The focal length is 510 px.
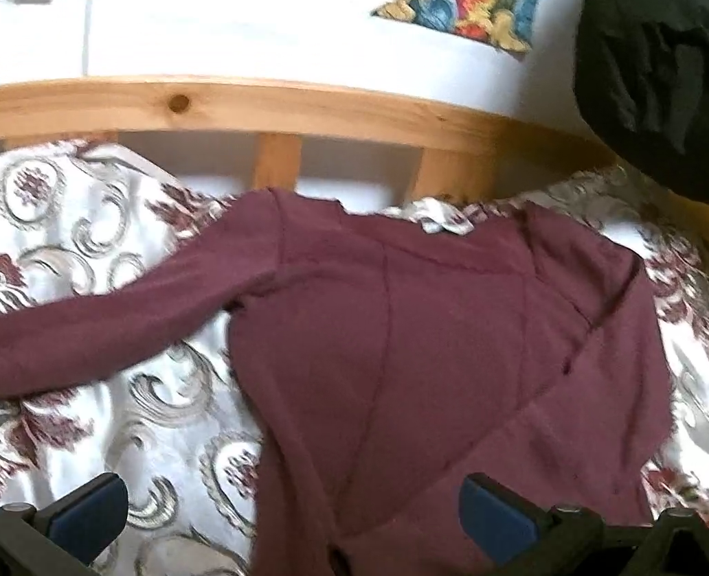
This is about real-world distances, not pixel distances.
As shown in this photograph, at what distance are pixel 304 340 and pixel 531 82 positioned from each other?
518mm

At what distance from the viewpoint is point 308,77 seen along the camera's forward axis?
0.552m

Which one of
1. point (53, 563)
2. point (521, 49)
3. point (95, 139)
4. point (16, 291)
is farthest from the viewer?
point (521, 49)

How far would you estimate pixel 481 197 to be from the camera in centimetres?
63.5

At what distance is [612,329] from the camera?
0.435 metres

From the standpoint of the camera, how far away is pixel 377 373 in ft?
1.231

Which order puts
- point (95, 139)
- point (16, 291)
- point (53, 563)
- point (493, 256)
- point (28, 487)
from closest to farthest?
point (53, 563) → point (28, 487) → point (16, 291) → point (95, 139) → point (493, 256)

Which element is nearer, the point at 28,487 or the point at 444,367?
the point at 28,487

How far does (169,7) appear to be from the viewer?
0.462 m

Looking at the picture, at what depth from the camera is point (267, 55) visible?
0.526 m

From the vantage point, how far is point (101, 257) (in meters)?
0.398

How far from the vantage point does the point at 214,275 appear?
1.329 feet

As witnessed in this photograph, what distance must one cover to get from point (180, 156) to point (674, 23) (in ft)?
1.629

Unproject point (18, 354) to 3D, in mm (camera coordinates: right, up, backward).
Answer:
(-215, -38, -277)

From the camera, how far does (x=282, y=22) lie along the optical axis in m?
0.514

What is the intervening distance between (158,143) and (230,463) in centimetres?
34.2

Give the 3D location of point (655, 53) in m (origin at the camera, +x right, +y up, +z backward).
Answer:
(0.266, 0.212, -0.360)

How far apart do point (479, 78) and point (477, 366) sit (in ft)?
1.357

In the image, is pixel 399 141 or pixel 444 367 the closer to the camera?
pixel 444 367

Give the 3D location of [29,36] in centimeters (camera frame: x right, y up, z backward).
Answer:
(-32.7, 28.0, -41.5)

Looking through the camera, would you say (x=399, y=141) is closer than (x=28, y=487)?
No

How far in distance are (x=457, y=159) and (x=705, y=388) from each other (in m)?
0.378

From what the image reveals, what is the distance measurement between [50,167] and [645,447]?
57.1 centimetres
